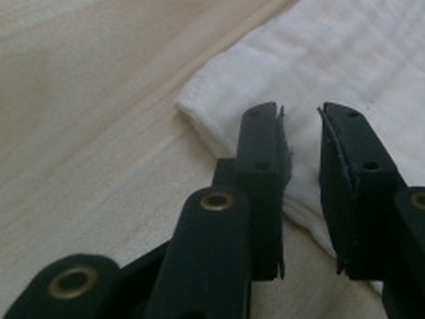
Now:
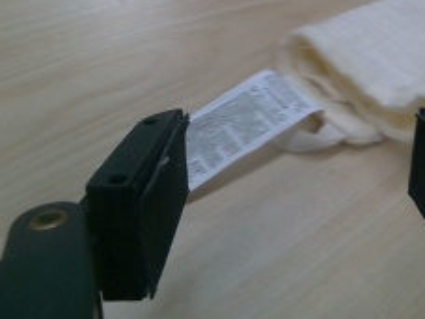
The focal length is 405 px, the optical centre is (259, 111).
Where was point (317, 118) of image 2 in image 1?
moved
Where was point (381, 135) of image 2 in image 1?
moved
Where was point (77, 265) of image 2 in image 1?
on the gripper
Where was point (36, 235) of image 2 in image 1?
on the gripper
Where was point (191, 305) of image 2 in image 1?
out of view
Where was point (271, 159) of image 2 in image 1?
hidden
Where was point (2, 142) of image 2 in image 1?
out of view
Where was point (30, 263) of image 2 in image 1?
on the gripper
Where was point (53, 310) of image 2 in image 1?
on the gripper
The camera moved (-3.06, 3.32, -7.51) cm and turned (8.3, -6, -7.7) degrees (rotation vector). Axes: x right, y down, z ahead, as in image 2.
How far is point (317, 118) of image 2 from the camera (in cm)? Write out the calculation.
Same point in image 1: it moved, so can't triangulate
Depth ≈ 18.2 cm
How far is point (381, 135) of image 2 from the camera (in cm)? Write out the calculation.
Same point in image 1: it moved, so can't triangulate
Depth ≈ 18.1 cm
